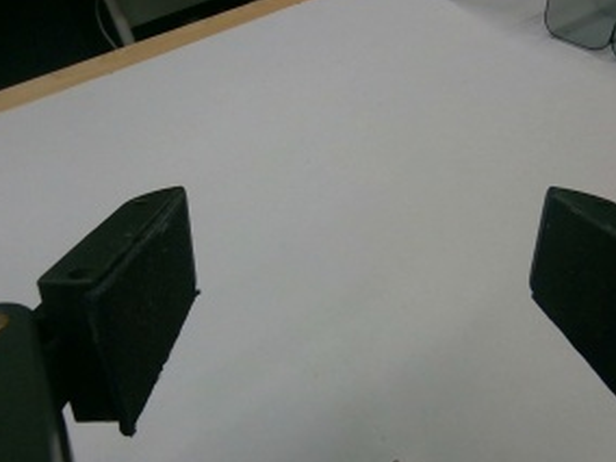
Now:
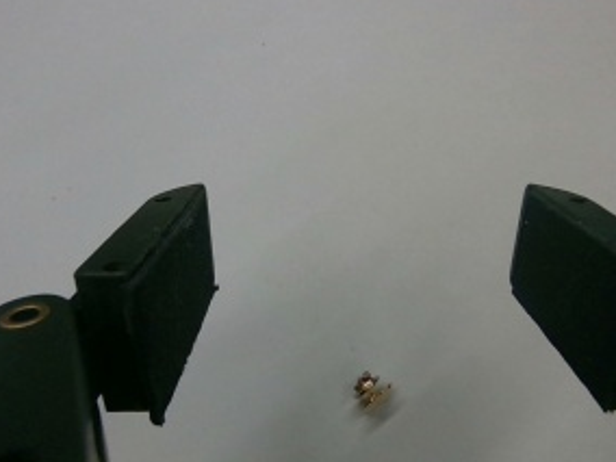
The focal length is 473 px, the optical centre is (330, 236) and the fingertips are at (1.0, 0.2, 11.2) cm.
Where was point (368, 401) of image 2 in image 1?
out of view
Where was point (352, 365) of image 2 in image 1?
[381, 454]
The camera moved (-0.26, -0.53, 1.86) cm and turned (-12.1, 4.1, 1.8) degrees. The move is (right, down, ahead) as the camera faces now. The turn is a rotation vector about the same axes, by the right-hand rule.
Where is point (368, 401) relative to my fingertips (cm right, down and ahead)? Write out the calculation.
Same point in image 1: out of view, so can't triangulate
Depth ≈ 16.8 cm
Right of the camera = (x - centre x) · depth / focal length = (368 - 330) · 16.8 / 473 = 1.3 cm
Down from the camera = (y - centre y) · depth / focal length = (401 - 236) · 16.8 / 473 = 5.9 cm
Offset = (right, down, depth) - fingertips = (1.3, 5.9, 16.8) - (1.0, 0.2, 11.2) = (0.3, 5.7, 5.6) cm
Between the fingers? no
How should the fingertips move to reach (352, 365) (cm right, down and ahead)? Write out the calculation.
Same point in image 1: (381, 454)
Lens distortion: small
Without the rotation = (381, 454) rotated by (12.1, -4.1, -1.8) degrees = (349, 340)
Parallax in y = 340 - 365 = -25 px
Pixels from centre = 340 - 236 = 104 px
Depth = (focal length · move down - pixels from centre · move ahead) / parallax = (473 · (-0.53) - 104 · 1.86) / (-25) = (-250.69 - 193.44) / (-25) = -444.13 / (-25) = 17.8 cm
Right of the camera = (x - centre x) · depth / focal length = (352 - 330) · 17.8 / 473 = 0.8 cm
Down from the camera = (y - centre y) · depth / focal length = (365 - 236) · 17.8 / 473 = 4.9 cm
Offset = (right, down, depth) - fingertips = (0.8, 4.9, 17.8) - (1.0, 0.2, 11.2) = (-0.2, 4.7, 6.6) cm
Between the fingers? no
